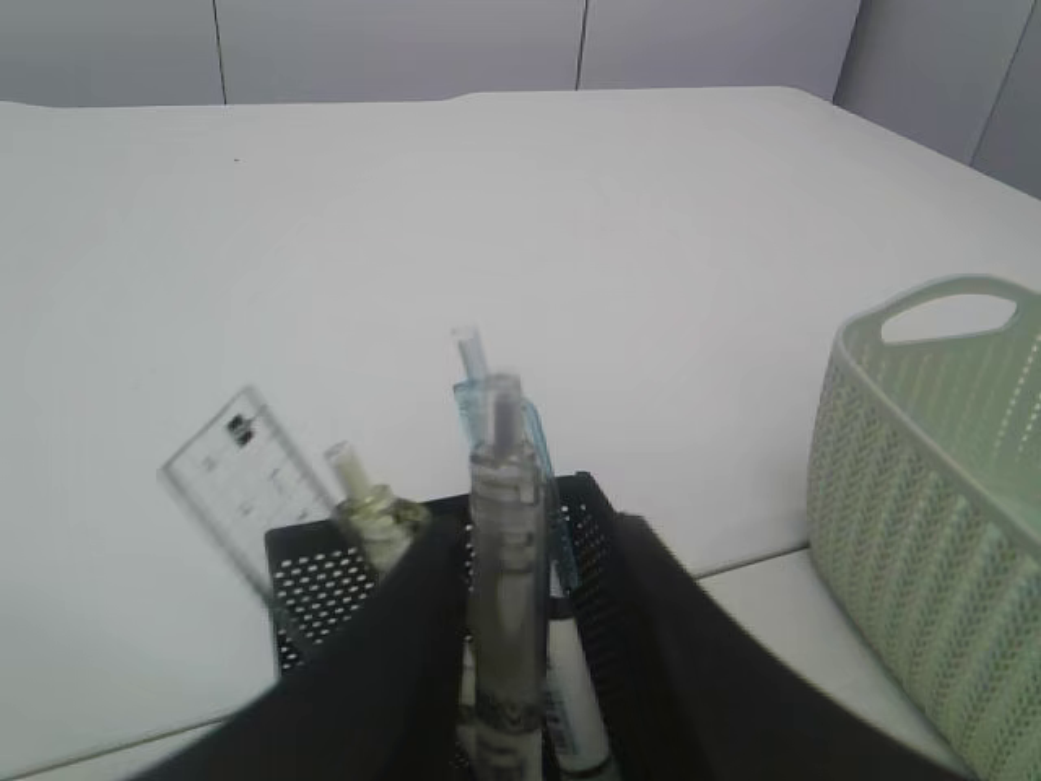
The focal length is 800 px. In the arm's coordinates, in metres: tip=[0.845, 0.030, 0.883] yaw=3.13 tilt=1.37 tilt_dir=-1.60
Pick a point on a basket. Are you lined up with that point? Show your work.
Basket: pixel (936, 490)
Going straight down, the gripper lands at: (536, 575)
Offset right in the picture ≈ 0.120 m
Offset up in the picture ≈ 0.088 m
Picture right, in the arm's axes = (cos(yaw), sin(yaw)) = (cos(3.13), sin(3.13)) = (-1.000, 0.012)
Picture up, in the arm's axes = (-sin(yaw), cos(yaw)) = (-0.012, -1.000)
Move = offset right × picture right + offset up × picture up = 0.120 × (-1.000, 0.012) + 0.088 × (-0.012, -1.000) = (-0.121, -0.087) m
New position = tip + move = (0.845, 0.030) + (-0.121, -0.087) = (0.724, -0.057) m
Length of the move = √((-0.121)² + (-0.087)²) = 0.149 m
Lined up (within 0.02 m)? 0.149 ≥ 0.02, so no
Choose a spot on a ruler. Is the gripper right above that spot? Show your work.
Ruler: pixel (246, 490)
Going straight down, the gripper lands at: (536, 575)
Offset right in the picture ≈ -0.048 m
Offset up in the picture ≈ 0.017 m
Picture right, in the arm's axes = (cos(yaw), sin(yaw)) = (cos(3.13), sin(3.13)) = (-1.000, 0.012)
Picture up, in the arm's axes = (-sin(yaw), cos(yaw)) = (-0.012, -1.000)
Move = offset right × picture right + offset up × picture up = -0.048 × (-1.000, 0.012) + 0.017 × (-0.012, -1.000) = (0.048, -0.018) m
New position = tip + move = (0.845, 0.030) + (0.048, -0.018) = (0.893, 0.012) m
Length of the move = √(0.048² + (-0.018)²) = 0.051 m
Lined up (within 0.02 m)? 0.051 ≥ 0.02, so no
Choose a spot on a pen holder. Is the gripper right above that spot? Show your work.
Pen holder: pixel (327, 594)
Going straight down, the gripper lands at: (536, 575)
Offset right in the picture ≈ -0.036 m
Offset up in the picture ≈ 0.021 m (measured in the arm's xy plane; from this camera angle, the point appears below the landing spot)
Picture right, in the arm's axes = (cos(yaw), sin(yaw)) = (cos(3.13), sin(3.13)) = (-1.000, 0.012)
Picture up, in the arm's axes = (-sin(yaw), cos(yaw)) = (-0.012, -1.000)
Move = offset right × picture right + offset up × picture up = -0.036 × (-1.000, 0.012) + 0.021 × (-0.012, -1.000) = (0.036, -0.021) m
New position = tip + move = (0.845, 0.030) + (0.036, -0.021) = (0.881, 0.009) m
Length of the move = √(0.036² + (-0.021)²) = 0.042 m
Lined up (within 0.02 m)? 0.042 ≥ 0.02, so no
